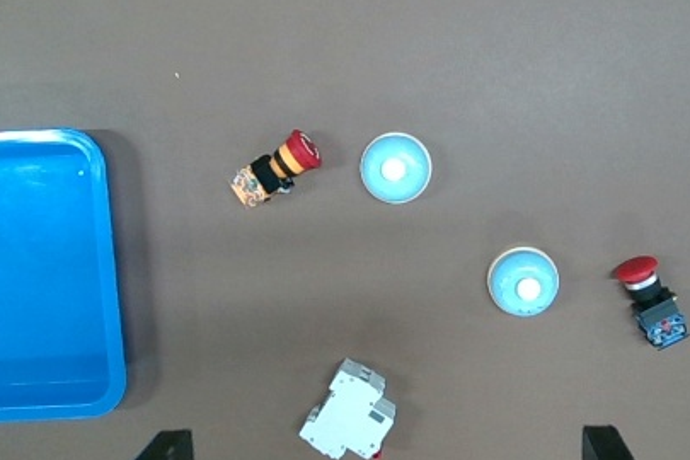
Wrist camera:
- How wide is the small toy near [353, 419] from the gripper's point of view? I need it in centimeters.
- 6.2 cm
